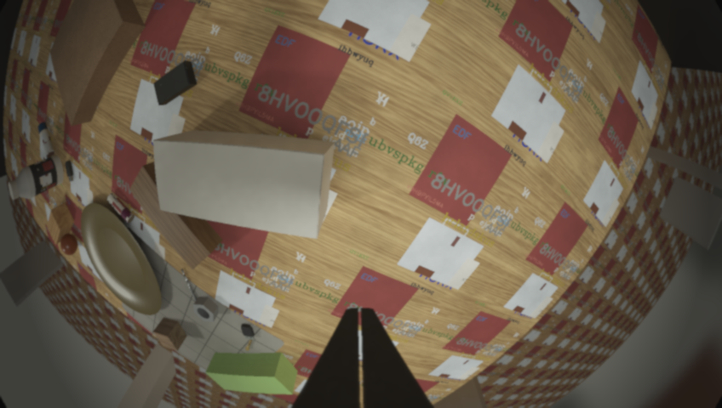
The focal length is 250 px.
left/right shift for the drill bit: 23 cm to the left.
the plug at (248, 331) vertical displacement from gripper boresight, wrist camera: 20 cm down.
the block at (253, 372) left or right of hand: Left.
closer_to_gripper the nut or the battery at (120, 207): The nut.
the block at (174, 82) sideways correction: 17 cm to the left.
remaining stroke from fingertips to the drill bit: 15 cm.
